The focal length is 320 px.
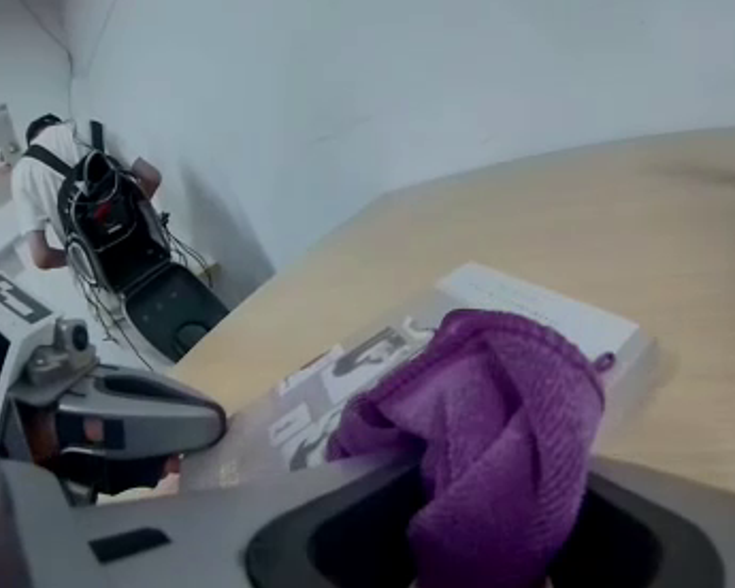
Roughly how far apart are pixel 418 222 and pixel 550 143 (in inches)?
16.76

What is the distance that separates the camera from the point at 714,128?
372mm

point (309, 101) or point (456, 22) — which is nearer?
point (456, 22)

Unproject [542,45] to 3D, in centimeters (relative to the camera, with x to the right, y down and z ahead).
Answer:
(34.2, -56.9, 53.7)

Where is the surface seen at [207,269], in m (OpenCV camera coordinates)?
(-0.876, -0.128, 1.808)

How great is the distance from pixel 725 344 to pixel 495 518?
0.604 feet

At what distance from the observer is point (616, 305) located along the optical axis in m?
0.185

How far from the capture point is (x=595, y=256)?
245mm

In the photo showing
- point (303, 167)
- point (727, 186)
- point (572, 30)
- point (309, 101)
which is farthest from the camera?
point (303, 167)

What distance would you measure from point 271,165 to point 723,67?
1382 millimetres

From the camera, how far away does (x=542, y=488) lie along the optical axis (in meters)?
0.058

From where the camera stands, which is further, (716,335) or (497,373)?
(716,335)

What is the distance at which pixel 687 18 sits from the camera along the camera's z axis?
311 millimetres

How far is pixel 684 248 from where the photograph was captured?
0.188 m

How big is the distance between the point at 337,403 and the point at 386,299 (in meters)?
0.188

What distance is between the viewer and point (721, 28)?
271 millimetres

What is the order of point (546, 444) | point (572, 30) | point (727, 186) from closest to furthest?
point (546, 444) → point (727, 186) → point (572, 30)

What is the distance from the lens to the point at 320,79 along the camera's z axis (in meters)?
0.895

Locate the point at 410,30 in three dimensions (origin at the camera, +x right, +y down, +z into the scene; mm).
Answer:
(57, -656, 682)

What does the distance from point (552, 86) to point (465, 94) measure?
0.218 meters

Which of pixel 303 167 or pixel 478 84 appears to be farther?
pixel 303 167

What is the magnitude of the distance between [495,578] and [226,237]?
1.759m

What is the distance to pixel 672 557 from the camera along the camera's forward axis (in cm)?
2.8
